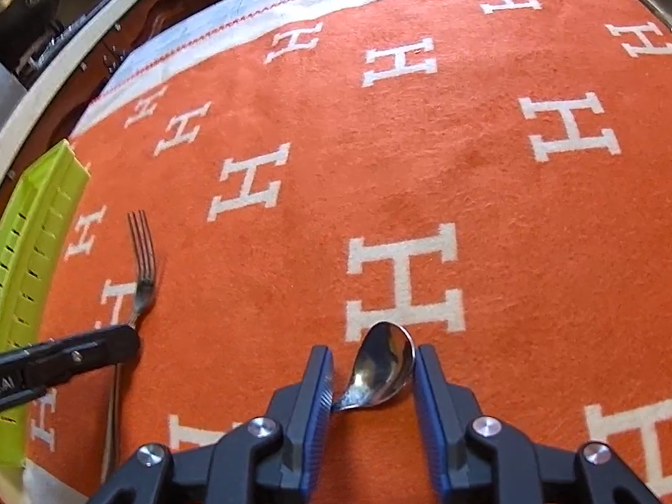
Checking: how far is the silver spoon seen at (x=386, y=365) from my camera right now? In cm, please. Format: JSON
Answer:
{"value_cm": 12.9}
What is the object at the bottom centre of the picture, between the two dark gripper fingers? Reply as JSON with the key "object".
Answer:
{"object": "spoon"}
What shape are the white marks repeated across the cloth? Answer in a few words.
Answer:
the letter H
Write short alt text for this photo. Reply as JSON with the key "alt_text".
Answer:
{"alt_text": "A gripper's fingers around a metal spoon on an orange cloth patterned with white letter Hs, with a fork and a yellow-green basket to the left."}
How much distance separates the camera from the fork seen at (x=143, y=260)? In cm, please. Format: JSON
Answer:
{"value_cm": 19.6}
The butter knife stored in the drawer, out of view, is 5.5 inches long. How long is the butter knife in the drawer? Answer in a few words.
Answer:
5.5 inches
